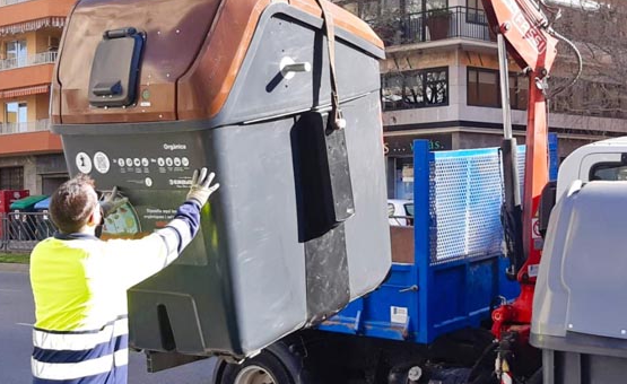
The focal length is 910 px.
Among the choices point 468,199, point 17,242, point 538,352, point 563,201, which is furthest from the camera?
point 17,242

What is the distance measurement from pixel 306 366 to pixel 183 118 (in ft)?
9.37

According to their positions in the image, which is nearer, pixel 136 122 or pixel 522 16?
pixel 136 122

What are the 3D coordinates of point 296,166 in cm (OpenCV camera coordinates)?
(-7, -11, 394)

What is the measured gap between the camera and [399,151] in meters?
31.8

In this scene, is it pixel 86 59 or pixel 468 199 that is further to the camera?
pixel 468 199

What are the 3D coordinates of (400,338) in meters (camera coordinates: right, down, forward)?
(0.53, 0.89, 5.55)

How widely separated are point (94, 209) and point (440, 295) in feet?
8.43

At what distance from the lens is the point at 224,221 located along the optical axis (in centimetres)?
366

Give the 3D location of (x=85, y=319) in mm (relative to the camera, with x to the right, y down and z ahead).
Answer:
(-897, 501, 3654)

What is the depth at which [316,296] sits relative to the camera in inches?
160

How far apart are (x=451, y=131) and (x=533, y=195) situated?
25.8m

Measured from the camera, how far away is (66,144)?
161 inches

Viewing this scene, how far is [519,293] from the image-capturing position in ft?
19.6

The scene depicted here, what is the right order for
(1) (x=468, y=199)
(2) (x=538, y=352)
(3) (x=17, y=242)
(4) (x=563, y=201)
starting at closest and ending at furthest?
(4) (x=563, y=201) → (2) (x=538, y=352) → (1) (x=468, y=199) → (3) (x=17, y=242)

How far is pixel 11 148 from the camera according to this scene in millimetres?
42511

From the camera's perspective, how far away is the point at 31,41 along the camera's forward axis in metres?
43.0

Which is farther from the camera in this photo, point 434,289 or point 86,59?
point 434,289

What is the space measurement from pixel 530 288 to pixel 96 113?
9.31 feet

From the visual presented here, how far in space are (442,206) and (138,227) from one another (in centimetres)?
226

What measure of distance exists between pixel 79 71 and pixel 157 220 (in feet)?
2.33

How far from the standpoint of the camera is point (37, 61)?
41448 mm

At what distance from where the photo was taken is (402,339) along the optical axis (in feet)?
18.2
